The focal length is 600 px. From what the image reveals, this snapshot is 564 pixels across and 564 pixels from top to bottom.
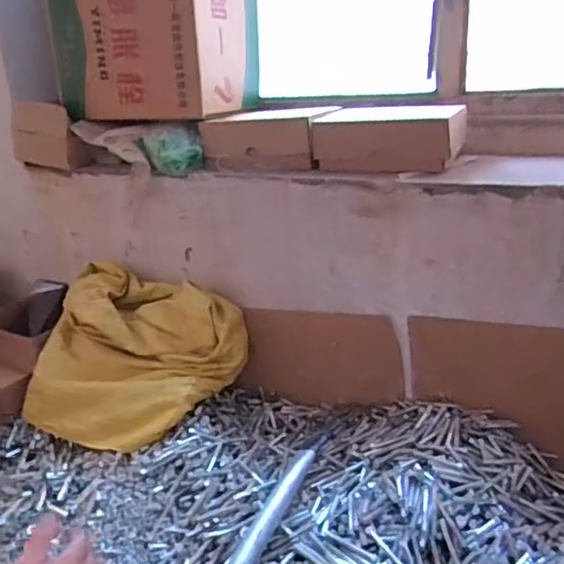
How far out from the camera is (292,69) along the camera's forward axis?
0.979 meters

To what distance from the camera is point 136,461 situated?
2.610ft

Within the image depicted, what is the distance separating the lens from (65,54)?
3.047 feet

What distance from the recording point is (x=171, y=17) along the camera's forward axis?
83.0cm

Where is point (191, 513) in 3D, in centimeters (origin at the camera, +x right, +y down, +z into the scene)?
(-11.0, 28.1, 72.5)

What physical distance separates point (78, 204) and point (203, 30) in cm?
37.7

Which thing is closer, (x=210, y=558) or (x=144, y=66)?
(x=210, y=558)

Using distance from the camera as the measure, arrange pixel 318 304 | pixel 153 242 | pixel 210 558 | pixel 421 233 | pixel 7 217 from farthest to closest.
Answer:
1. pixel 7 217
2. pixel 153 242
3. pixel 318 304
4. pixel 421 233
5. pixel 210 558

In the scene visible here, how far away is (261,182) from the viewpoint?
82.6 centimetres

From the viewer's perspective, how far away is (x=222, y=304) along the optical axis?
0.875 meters

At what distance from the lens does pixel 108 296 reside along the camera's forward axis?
88.6cm

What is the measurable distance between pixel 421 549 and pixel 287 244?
0.420 m

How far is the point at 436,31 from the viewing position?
0.858 meters

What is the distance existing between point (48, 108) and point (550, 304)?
2.524 ft

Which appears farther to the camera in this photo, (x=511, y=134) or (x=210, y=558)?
(x=511, y=134)

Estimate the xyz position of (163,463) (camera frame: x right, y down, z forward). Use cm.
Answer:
(-15.4, 23.6, 77.7)

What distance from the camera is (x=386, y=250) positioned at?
0.772 m

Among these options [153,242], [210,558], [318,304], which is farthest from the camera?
[153,242]

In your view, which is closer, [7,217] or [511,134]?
[511,134]

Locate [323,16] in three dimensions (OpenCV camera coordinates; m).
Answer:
(0.065, -0.416, 0.934)

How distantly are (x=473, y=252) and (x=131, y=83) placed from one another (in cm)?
55.3

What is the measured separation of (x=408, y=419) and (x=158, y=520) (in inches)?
13.41

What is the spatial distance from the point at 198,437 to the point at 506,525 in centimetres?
40.4
